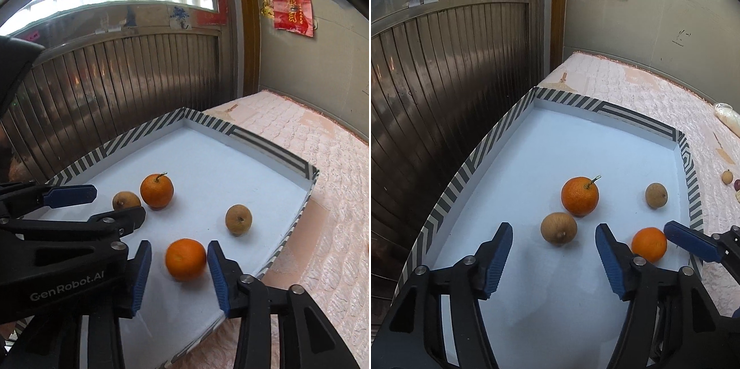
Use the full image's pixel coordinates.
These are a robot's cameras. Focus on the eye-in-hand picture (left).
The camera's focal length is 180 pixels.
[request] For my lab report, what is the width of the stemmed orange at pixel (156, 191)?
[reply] Approx. 3.2 cm
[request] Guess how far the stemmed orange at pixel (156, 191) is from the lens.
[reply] Approx. 15.6 cm
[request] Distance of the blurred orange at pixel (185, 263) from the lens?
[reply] Approx. 11.1 cm
